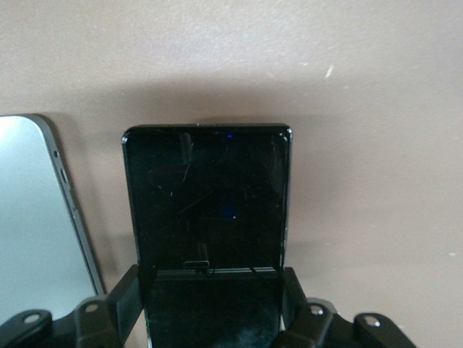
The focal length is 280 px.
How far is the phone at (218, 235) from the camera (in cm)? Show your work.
Actual size ≈ 6.8 cm
Opposite edges: (135, 237), (286, 235)
Size in the image = √((286 − 135)² + (237 − 235)²) = 151 px
Distance = focal length × actual size / size in the image = 280 × 6.8 / 151 = 12.6 cm
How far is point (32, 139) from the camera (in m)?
0.139
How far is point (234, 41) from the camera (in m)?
0.131
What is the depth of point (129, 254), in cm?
17.1
